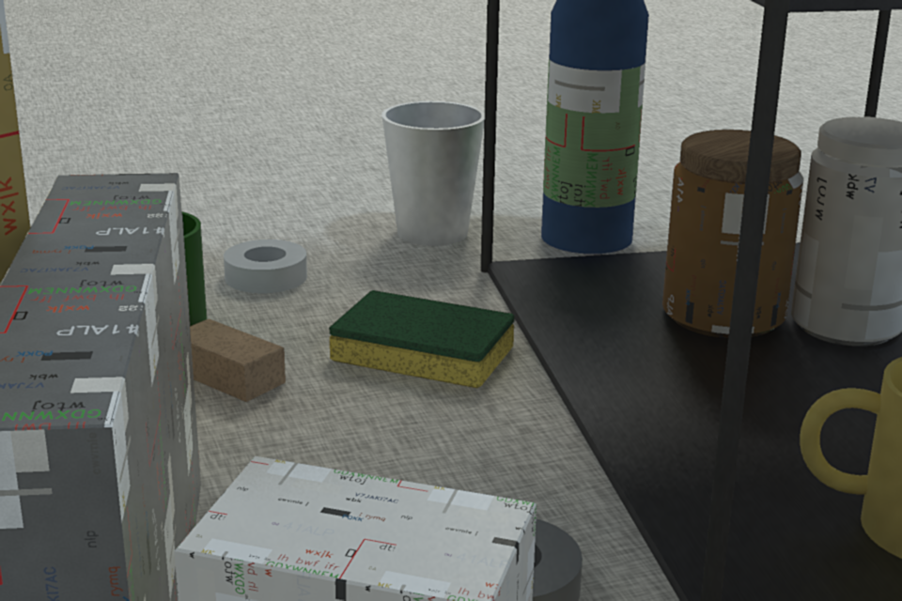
| depth reading for the box near <235, 361> (cm) | 83.2 |
| est. distance the box near <235, 361> to the jar near <718, 230> (cm) | 32.6 |
| z offset the surface at <628, 224> from the jar near <718, 230> (cm) | 20.0 |
| nearer item, the surface at <610, 21> vs the sponge near <423, 338> | sponge near <423, 338> |
| range the sponge near <423, 338> to the surface at <621, 2> (cm) | 31.9 |
| the surface at <575, 317> z-depth (cm) | 94.5 |
| the surface at <105, 593> z-depth (cm) | 46.0 |
